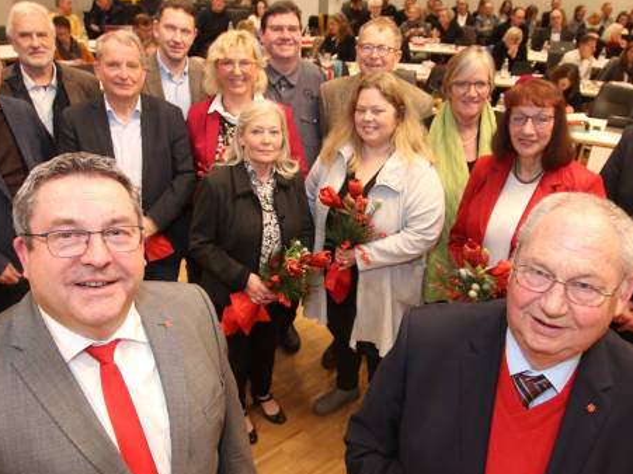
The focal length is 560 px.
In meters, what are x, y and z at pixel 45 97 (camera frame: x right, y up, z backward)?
(-1.53, 0.78, -3.35)

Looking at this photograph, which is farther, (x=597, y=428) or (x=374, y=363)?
(x=374, y=363)

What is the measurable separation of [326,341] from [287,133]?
5.98 feet

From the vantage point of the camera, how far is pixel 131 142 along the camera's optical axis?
2.99 metres

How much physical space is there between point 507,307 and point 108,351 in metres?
0.94

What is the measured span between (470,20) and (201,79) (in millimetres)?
9867

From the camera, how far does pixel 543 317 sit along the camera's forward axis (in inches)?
47.8

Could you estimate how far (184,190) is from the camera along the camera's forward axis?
302 cm

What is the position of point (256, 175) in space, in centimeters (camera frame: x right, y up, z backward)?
(-28, 28, -272)

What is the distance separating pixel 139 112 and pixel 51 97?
72 cm

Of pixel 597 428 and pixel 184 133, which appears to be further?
pixel 184 133

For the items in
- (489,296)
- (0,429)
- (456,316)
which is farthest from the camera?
(489,296)

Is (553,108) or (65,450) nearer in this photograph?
(65,450)

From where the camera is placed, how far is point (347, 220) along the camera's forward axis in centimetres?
270

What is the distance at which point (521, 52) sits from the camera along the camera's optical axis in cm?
942

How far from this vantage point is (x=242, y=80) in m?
3.02

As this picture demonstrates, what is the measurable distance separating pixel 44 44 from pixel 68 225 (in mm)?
2579

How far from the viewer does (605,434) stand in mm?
1223

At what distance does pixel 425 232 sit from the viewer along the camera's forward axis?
8.83 feet

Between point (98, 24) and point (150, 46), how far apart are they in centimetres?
539

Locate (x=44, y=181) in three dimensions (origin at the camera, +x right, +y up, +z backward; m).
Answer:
(-0.56, 0.11, -1.22)

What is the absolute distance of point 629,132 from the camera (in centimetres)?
249

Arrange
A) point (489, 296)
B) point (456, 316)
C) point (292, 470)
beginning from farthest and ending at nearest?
1. point (292, 470)
2. point (489, 296)
3. point (456, 316)
